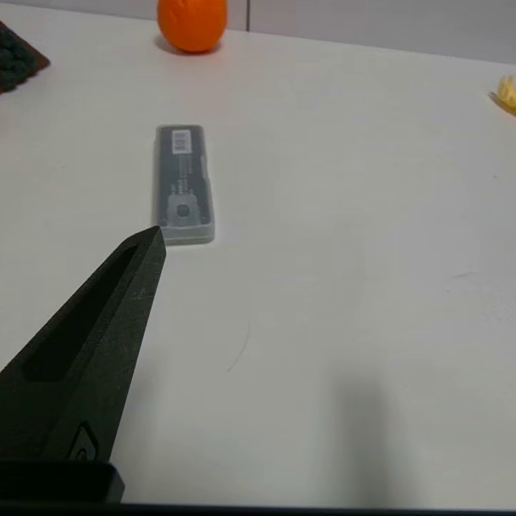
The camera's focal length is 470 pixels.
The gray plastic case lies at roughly 10.9 inches from the camera.
